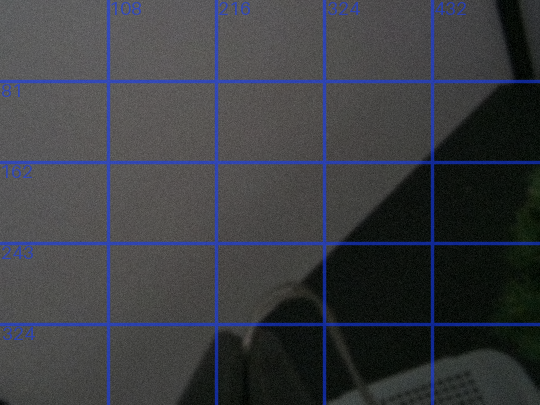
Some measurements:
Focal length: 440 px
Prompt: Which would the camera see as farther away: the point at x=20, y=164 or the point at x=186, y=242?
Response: The point at x=186, y=242.

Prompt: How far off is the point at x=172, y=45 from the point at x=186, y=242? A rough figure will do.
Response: Roughly 0.32 m.

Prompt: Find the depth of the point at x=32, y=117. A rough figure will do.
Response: Roughly 0.57 m.

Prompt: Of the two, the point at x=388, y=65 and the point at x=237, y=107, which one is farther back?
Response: The point at x=388, y=65.

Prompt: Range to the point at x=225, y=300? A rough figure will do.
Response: Roughly 0.81 m.

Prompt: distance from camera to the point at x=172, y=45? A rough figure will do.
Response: Roughly 0.63 m.

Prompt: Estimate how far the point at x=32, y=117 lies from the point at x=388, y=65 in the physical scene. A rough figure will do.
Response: Roughly 0.63 m.

